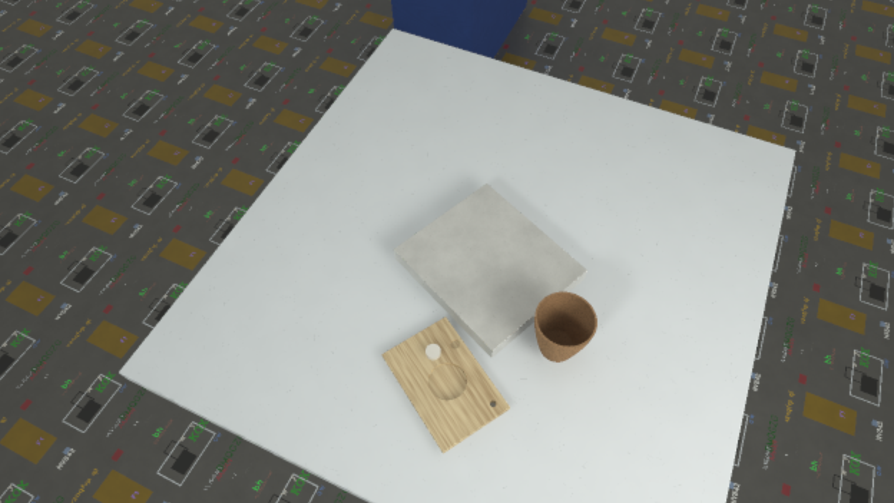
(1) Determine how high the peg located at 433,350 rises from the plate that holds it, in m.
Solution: 0.008
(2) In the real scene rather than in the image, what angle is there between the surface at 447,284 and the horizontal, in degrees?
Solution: 0
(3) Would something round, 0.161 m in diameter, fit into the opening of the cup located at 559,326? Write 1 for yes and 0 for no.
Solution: 0
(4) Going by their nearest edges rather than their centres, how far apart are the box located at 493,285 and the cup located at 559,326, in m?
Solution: 0.015
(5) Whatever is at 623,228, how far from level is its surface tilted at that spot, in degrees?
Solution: 0
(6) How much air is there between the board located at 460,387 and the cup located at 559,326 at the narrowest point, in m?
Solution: 0.078
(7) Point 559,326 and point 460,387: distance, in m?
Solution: 0.162
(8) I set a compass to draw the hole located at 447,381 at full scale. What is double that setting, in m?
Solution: 0.052
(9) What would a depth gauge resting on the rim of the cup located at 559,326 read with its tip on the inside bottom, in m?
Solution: 0.081
